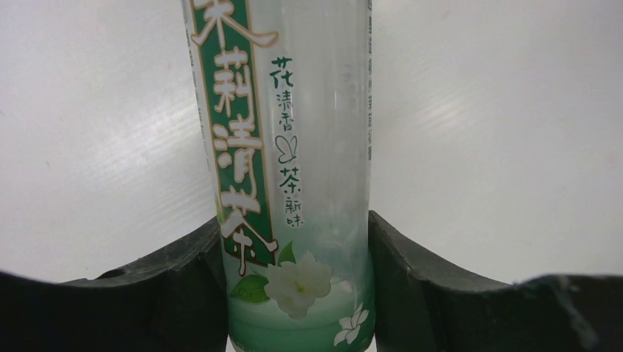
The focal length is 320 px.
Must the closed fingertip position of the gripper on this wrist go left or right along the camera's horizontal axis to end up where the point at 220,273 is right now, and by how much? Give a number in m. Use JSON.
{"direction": "left", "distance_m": 0.026}

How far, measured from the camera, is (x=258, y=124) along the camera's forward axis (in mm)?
89

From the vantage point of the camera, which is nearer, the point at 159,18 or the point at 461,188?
the point at 159,18

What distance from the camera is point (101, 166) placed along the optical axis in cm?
18.4

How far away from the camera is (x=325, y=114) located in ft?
0.293

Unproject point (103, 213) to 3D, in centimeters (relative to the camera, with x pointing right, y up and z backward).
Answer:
(-12.9, -2.1, -19.1)

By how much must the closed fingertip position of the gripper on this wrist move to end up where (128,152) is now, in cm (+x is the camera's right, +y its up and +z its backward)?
(-10.5, 3.3, -3.6)

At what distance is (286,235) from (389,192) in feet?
0.482

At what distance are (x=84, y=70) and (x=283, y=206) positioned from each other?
0.511ft

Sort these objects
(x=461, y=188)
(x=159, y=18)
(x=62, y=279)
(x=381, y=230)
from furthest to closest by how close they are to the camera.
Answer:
(x=461, y=188) > (x=62, y=279) > (x=159, y=18) > (x=381, y=230)

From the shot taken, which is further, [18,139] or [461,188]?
[461,188]

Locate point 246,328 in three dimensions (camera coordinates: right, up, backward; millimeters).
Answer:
(-22, -48, -102)

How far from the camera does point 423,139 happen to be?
22.3 cm

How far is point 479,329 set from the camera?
0.155ft

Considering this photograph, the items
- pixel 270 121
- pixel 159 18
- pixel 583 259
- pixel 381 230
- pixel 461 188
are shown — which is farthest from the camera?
pixel 583 259

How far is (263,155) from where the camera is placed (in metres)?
0.091

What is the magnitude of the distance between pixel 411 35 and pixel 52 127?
0.718 feet

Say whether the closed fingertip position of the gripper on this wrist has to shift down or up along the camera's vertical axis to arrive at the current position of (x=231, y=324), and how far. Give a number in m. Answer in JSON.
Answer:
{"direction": "down", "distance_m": 0.031}

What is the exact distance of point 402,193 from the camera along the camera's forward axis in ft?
0.754

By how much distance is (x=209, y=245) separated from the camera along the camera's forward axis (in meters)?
0.096

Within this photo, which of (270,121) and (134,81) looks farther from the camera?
(134,81)

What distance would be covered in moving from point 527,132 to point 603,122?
0.072 meters

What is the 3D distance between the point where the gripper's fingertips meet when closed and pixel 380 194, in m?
0.092

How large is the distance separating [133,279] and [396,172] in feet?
0.613

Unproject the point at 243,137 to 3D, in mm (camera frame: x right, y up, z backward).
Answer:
(-21, 12, -91)

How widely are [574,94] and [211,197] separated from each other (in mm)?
277

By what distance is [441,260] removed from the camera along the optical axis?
0.281 feet
